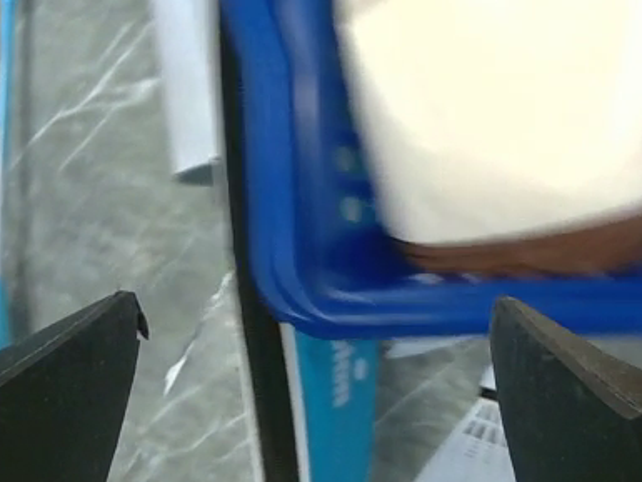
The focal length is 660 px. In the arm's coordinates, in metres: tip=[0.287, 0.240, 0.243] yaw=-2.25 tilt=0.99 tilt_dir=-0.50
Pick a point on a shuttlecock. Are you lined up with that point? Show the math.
Shuttlecock: at (467, 474)
Spot straight below the gripper: (342, 308)
Gap right in the picture ≈ 0.014 m
Gap up in the picture ≈ -0.098 m
Picture right, in the arm's axes = (cos(yaw), sin(yaw)) = (cos(-2.25), sin(-2.25)) = (-0.628, -0.778)
Picture up, in the arm's axes = (-sin(yaw), cos(yaw)) = (0.778, -0.628)
Move = gap right × picture right + gap up × picture up = 0.014 × (-0.628, -0.778) + (-0.098) × (0.778, -0.628) = (-0.085, 0.051) m
New position = tip + move = (0.287, 0.240) + (-0.085, 0.051) = (0.202, 0.291) m
Distance to move = √((-0.085)² + 0.051²) = 0.099 m
Lined up (within 0.02 m)? 0.099 ≥ 0.02, so no
